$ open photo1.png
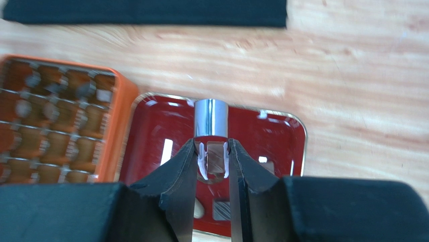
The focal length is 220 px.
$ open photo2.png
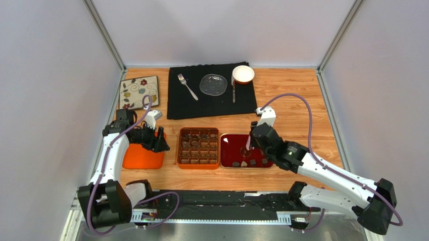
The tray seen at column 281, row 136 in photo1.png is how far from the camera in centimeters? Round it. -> 30
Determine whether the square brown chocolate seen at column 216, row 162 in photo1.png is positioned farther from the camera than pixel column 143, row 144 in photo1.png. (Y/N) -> N.
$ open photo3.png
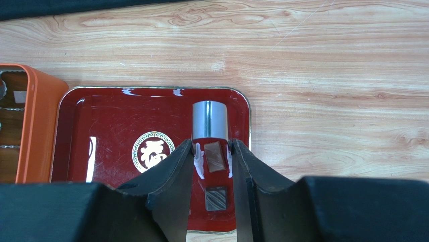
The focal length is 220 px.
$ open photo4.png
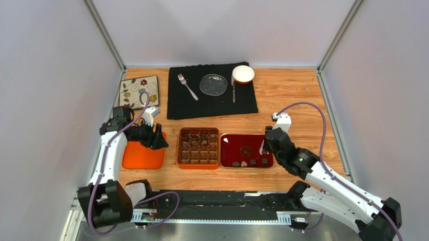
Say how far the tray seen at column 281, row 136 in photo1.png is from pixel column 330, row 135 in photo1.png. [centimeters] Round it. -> 7
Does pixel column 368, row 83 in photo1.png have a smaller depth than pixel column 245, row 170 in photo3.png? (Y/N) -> N.
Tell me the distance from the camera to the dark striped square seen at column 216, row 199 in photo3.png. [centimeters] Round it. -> 25
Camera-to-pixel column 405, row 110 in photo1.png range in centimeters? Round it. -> 29
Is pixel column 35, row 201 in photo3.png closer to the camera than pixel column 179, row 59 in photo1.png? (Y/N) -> Y.
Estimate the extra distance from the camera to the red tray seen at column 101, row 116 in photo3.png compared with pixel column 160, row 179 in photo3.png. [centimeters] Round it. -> 20
